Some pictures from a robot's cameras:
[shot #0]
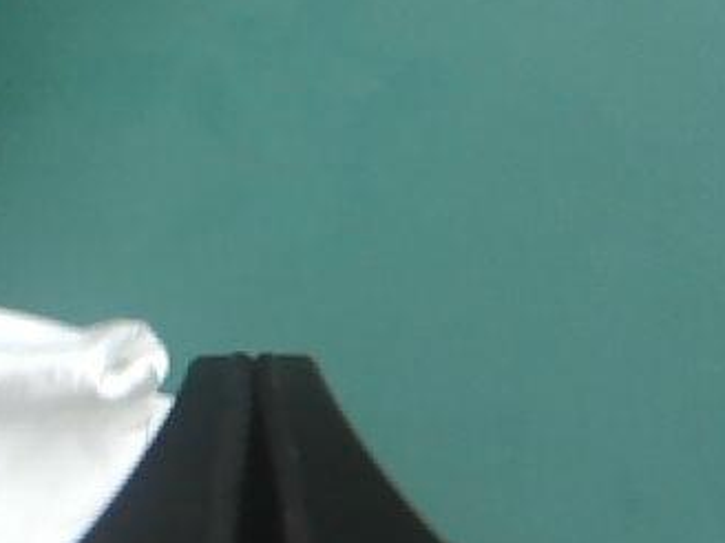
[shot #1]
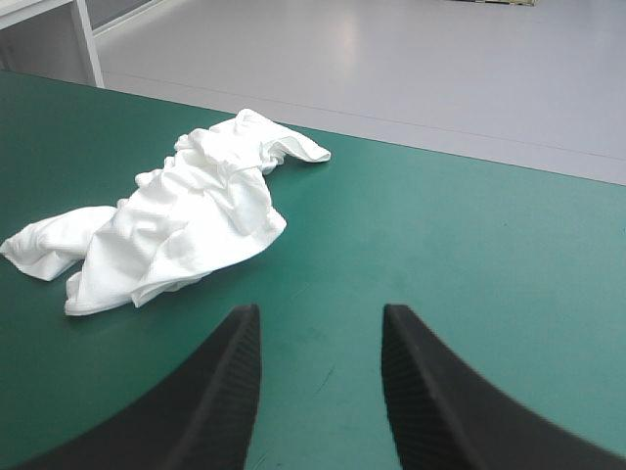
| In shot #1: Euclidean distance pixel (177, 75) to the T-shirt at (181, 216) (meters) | 2.664 |
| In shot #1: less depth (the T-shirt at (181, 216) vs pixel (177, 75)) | T-shirt at (181, 216) |
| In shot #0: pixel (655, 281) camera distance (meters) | 0.430 |
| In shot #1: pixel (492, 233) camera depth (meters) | 0.566 |
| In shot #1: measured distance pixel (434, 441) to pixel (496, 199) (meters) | 0.587 |
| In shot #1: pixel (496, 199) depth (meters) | 0.619 |
